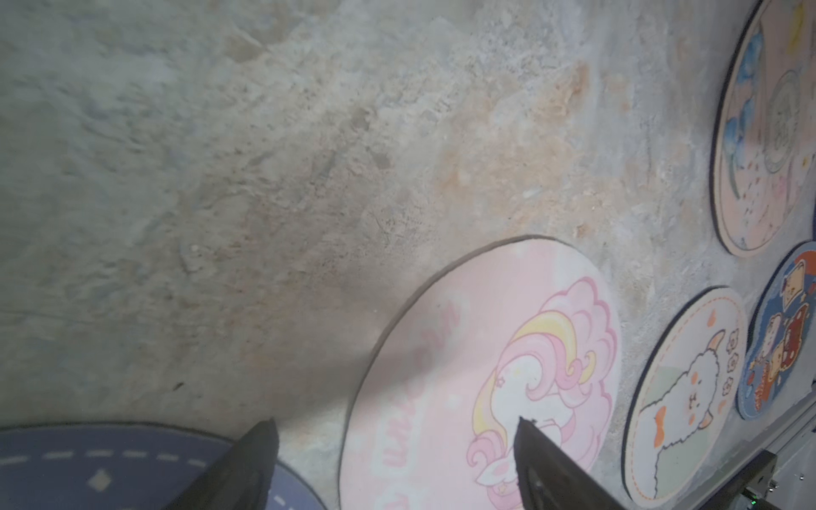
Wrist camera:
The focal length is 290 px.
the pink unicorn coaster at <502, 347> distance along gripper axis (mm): 38
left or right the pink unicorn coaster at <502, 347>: right
